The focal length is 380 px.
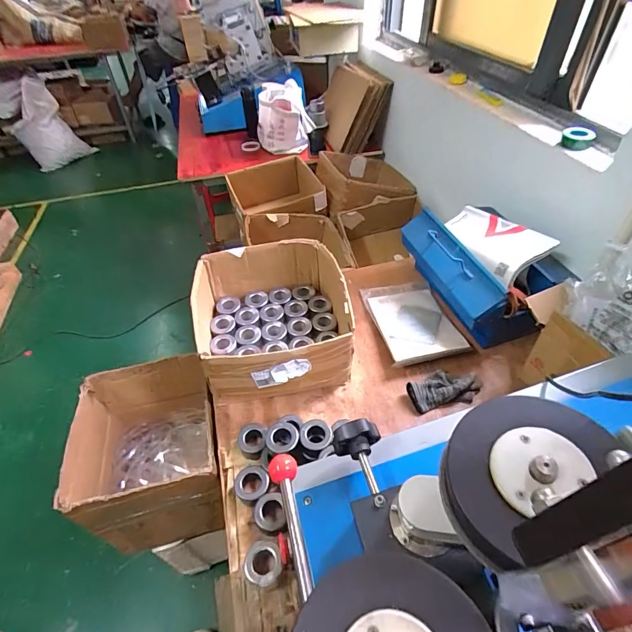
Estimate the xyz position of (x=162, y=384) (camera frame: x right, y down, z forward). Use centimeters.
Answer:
(-39.2, 17.4, 96.6)

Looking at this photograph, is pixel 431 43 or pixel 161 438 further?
pixel 431 43

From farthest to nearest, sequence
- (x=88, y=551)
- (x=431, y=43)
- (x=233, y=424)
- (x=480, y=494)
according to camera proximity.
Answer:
(x=431, y=43), (x=88, y=551), (x=233, y=424), (x=480, y=494)

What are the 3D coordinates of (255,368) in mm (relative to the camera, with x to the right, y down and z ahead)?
(-115, 100, 718)

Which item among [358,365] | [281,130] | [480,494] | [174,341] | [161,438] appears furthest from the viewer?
[174,341]

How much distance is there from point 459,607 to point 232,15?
1.87m

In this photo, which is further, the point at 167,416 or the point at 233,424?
the point at 167,416

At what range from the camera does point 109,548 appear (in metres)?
1.20

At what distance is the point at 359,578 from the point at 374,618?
0.02 metres

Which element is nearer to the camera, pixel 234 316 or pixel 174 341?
pixel 234 316

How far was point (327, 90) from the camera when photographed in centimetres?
175.5

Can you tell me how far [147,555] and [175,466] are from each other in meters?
0.48

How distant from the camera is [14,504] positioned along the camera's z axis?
128.1cm

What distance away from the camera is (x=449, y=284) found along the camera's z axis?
0.86 metres

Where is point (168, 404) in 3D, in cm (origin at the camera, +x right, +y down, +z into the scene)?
(-39.9, 23.8, 102.0)

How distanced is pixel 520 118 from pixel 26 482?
6.411 feet

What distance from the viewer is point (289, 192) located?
1628 mm

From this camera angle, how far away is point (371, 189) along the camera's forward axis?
1.40m

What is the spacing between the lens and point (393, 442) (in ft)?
1.82

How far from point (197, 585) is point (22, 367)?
1.29m

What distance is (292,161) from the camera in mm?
1524

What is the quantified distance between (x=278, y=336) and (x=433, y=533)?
61.6 centimetres

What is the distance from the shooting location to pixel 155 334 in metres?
1.87
